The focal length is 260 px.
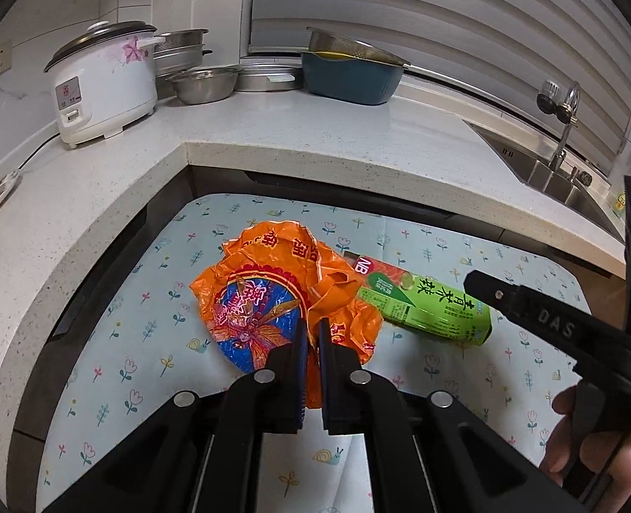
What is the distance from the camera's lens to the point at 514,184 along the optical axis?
1.139 ft

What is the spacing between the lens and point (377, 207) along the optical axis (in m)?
0.350

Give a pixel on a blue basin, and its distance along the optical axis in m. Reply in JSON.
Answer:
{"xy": [351, 83], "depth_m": 0.486}

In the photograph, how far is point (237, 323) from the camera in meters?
0.143

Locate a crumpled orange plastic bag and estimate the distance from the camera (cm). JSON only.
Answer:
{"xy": [270, 287], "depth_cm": 14.1}

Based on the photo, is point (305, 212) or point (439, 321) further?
point (305, 212)

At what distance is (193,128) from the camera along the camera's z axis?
0.354 meters

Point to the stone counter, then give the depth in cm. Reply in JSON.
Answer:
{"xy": [312, 134], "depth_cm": 35.1}

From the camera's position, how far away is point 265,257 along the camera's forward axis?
0.485ft

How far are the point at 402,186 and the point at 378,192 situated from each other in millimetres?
34

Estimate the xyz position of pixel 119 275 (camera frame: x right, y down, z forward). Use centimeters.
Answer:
(-22.3, 2.1, 23.7)

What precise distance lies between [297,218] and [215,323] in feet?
0.670

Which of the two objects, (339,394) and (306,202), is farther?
(306,202)

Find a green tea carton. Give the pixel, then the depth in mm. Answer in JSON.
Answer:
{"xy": [431, 309], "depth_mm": 223}

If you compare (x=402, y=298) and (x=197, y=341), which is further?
(x=402, y=298)

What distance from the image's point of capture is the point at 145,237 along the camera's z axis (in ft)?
0.916

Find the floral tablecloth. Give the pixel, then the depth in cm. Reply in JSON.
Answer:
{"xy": [142, 364], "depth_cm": 17.9}

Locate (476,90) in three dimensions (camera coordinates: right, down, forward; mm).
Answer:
(546, -562, 629)

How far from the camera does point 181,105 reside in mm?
465

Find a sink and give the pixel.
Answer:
(559, 177)

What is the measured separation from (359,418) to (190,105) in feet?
2.023

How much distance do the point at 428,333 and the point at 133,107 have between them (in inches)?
23.10

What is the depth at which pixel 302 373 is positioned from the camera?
0.274ft
